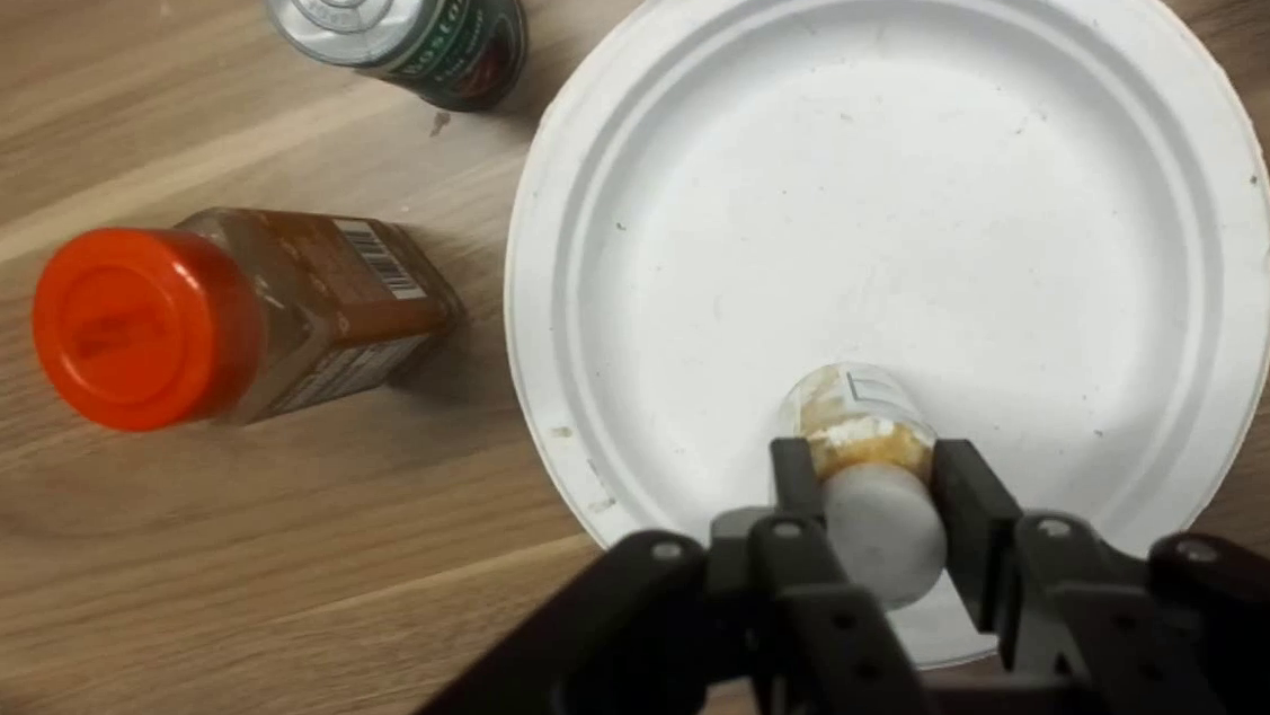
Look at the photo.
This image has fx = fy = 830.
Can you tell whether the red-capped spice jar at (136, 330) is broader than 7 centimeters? no
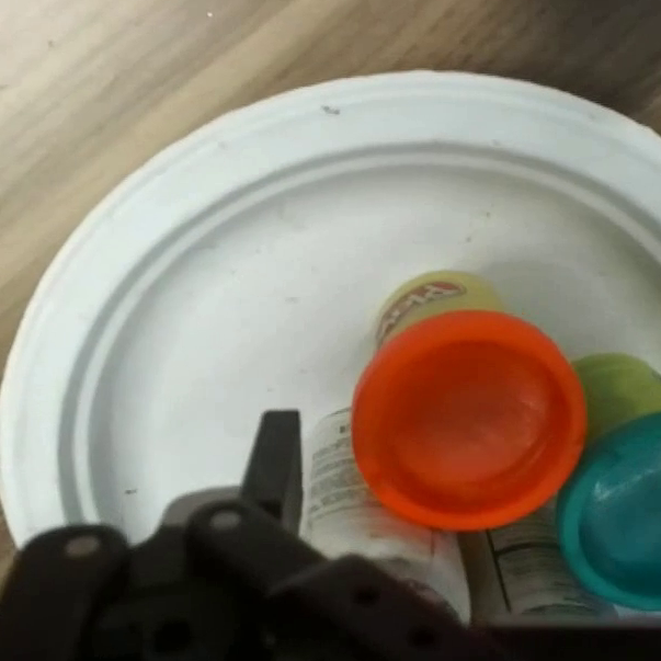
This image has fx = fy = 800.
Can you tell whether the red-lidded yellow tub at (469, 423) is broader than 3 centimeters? yes
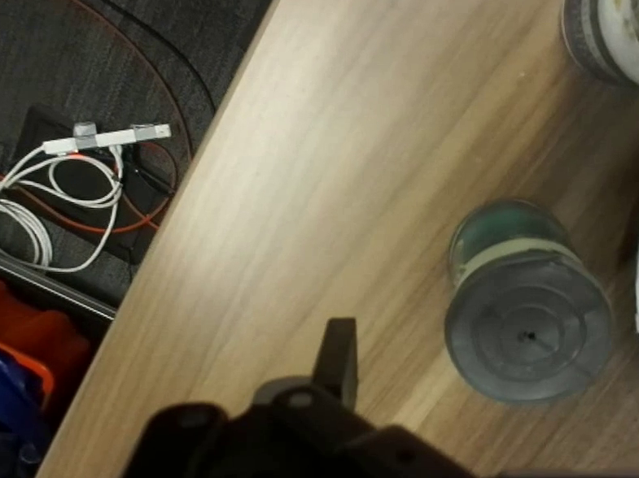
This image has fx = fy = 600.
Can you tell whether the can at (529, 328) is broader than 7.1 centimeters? no
